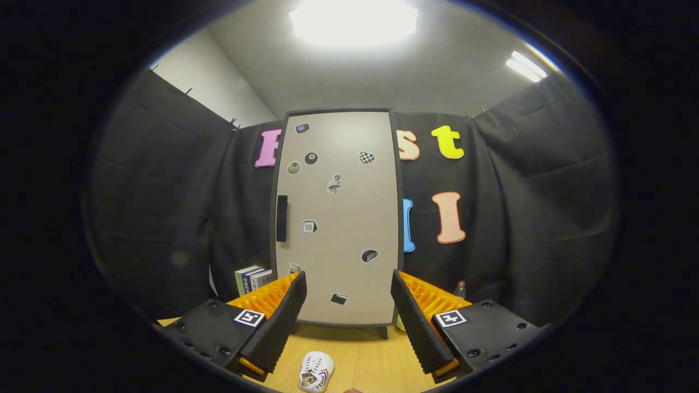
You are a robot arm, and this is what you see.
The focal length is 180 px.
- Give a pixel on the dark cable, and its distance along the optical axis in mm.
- Dark cable not visible.
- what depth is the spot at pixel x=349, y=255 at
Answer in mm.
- Around 466 mm.
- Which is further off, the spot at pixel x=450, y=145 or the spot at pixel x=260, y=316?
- The spot at pixel x=450, y=145.
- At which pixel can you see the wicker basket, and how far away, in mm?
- Wicker basket not found.
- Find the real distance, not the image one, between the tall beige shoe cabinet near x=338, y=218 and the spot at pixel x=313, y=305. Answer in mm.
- Around 317 mm.
